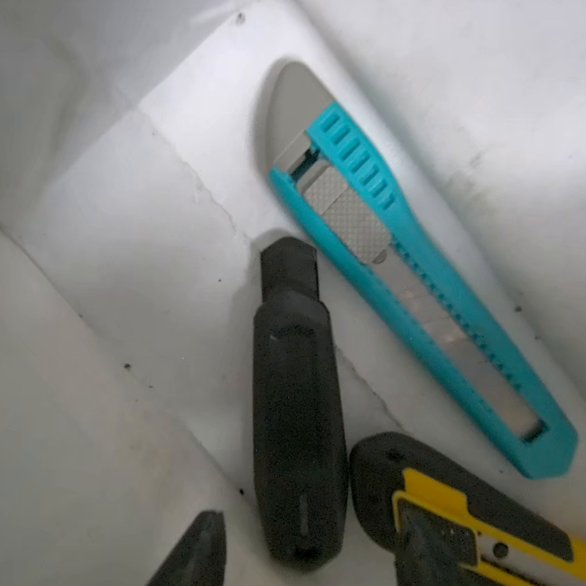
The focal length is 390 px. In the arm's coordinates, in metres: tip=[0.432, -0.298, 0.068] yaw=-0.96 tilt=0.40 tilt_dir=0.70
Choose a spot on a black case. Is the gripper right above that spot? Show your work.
Black case: at (299, 416)
Going straight down, the gripper lands at: (316, 480)
Offset right in the picture ≈ -0.005 m
Offset up in the picture ≈ 0.019 m
Picture right, in the arm's axes = (cos(yaw), sin(yaw)) = (cos(-0.96), sin(-0.96)) = (0.574, -0.819)
Picture up, in the arm's axes = (-sin(yaw), cos(yaw)) = (0.819, 0.574)
Move = offset right × picture right + offset up × picture up = -0.005 × (0.574, -0.819) + 0.019 × (0.819, 0.574) = (0.013, 0.015) m
Target = tip + move = (0.432, -0.298) + (0.013, 0.015) = (0.445, -0.283) m
Length of the move = √(0.013² + 0.015²) = 0.01985 m
Lined up (within 0.02 m)? 0.01985 < 0.02, so yes
